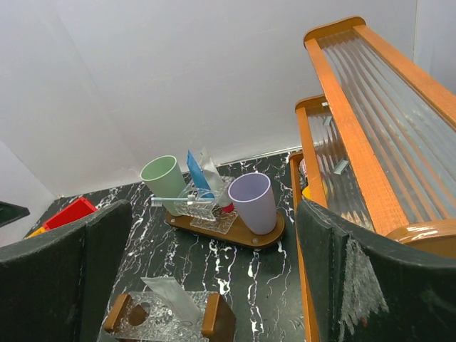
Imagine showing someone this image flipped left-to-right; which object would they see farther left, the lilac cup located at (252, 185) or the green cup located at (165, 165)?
the lilac cup
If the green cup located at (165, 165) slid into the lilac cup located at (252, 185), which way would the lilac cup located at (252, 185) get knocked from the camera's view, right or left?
right
